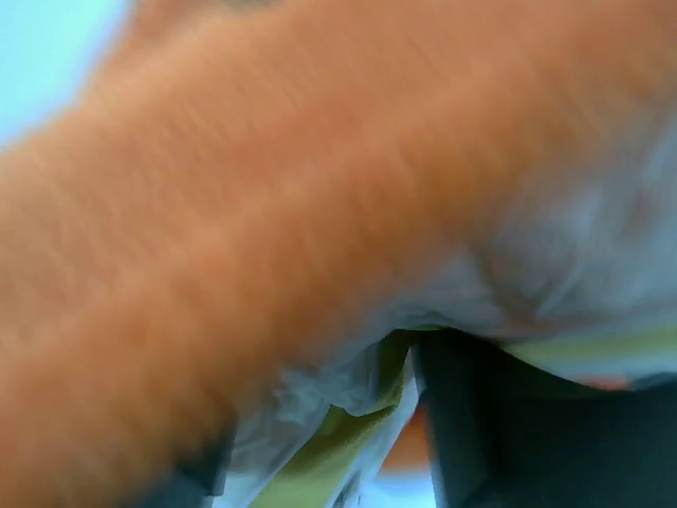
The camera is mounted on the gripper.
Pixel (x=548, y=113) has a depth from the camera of 0.062 metres.
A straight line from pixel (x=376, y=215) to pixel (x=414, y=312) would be 0.021 metres long.
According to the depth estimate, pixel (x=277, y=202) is 0.062 metres from the camera.
